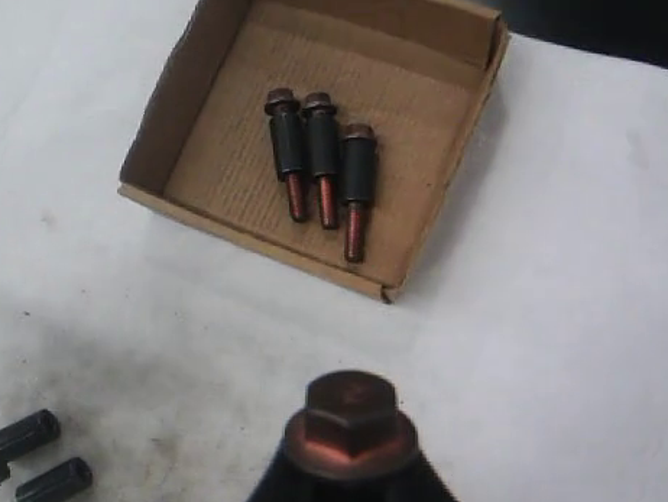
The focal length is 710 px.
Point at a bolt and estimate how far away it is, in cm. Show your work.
Location: (282, 106)
Opposite edges: (279, 88), (297, 221)
Apparent size = √((297 − 279)² + (221 − 88)²) = 134 px
True size ≈ 7.4 cm
Depth = focal length × true size / apparent size = 710 × 7.4 / 134 = 39.2 cm
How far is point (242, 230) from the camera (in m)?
0.390
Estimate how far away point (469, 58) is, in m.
0.393
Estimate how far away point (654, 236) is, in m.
0.367
